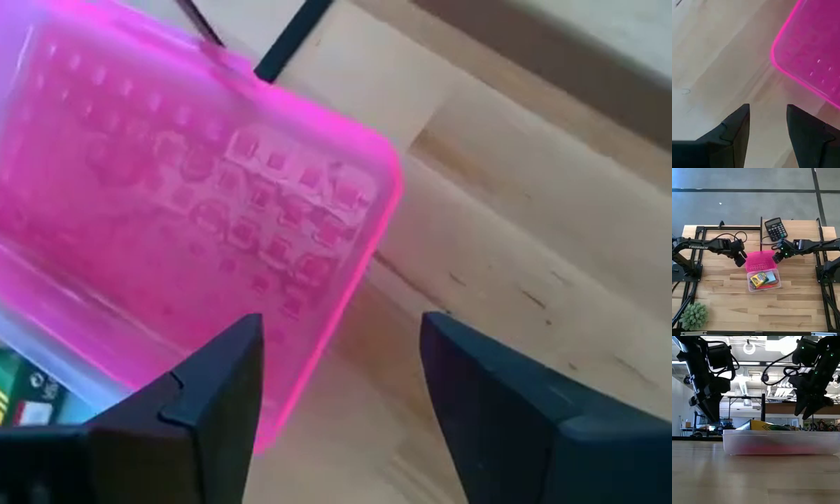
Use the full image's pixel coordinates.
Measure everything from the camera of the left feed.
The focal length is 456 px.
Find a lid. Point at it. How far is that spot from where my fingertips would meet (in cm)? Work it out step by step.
Where the fingertips would meet: pixel (351, 332), depth ≈ 10.9 cm
Lid: pixel (153, 203), depth ≈ 22.1 cm
Forward = object depth − fingertip depth = 22.1 − 10.9 = 11.2 cm
Right of the fingertips ≈ -8.5 cm
Down from the fingertips ≈ -4.3 cm
Straight-line distance = √(forward² + right² + down²) = √(11.2² + (-8.5)² + (-4.3)²) = 14.7 cm
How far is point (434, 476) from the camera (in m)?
0.185
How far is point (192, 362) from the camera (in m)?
0.078
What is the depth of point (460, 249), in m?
0.192
